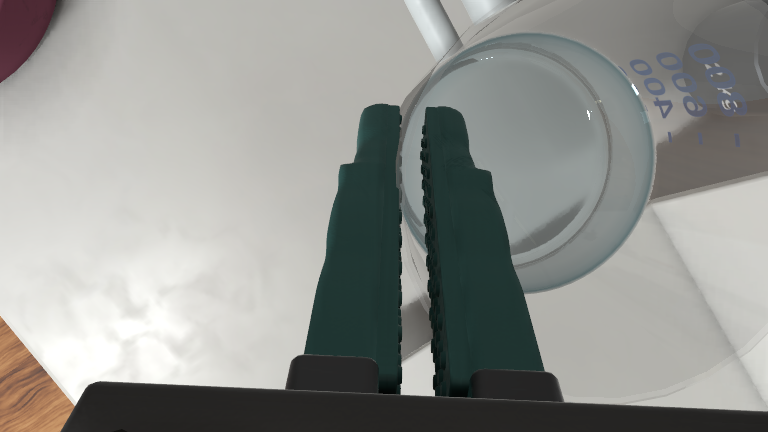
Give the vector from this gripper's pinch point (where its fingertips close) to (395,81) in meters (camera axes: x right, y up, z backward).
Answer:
(-0.001, 0.057, -0.173)

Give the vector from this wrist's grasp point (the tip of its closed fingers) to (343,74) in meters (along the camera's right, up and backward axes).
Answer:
(-0.033, 0.061, -0.171)

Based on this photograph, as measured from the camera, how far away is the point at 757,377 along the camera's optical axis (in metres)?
0.297

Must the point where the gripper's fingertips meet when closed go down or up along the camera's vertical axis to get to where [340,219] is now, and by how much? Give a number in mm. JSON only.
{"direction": "down", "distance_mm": 26}

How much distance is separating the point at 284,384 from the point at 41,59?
0.824ft

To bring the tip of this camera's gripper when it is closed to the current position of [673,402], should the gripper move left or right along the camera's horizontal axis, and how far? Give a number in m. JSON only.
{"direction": "right", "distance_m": 0.151}

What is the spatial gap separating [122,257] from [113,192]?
1.64 inches

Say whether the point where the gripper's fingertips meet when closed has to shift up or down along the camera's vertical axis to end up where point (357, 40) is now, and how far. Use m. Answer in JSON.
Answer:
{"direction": "up", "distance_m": 0.081}

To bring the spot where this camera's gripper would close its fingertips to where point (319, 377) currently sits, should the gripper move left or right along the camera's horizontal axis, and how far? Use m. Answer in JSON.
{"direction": "left", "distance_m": 0.017}

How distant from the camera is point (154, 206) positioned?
0.345 meters

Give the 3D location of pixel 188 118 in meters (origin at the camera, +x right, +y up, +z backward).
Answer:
(-0.120, 0.060, -0.338)

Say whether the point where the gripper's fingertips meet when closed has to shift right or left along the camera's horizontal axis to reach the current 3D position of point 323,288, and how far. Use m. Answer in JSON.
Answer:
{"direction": "left", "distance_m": 0.018}

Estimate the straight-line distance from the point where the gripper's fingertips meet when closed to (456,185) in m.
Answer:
0.048

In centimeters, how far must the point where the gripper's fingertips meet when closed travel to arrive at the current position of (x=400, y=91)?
18.1

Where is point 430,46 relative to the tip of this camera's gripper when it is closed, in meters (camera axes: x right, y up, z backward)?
(0.010, 0.039, -0.044)

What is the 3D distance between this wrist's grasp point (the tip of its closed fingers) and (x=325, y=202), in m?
0.189

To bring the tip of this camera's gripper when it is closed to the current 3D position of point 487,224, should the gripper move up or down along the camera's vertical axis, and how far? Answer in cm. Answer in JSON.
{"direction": "down", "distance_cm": 2.7}

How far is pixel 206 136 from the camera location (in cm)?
34.0

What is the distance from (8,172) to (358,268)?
0.333m

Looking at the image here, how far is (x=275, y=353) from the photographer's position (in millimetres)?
363
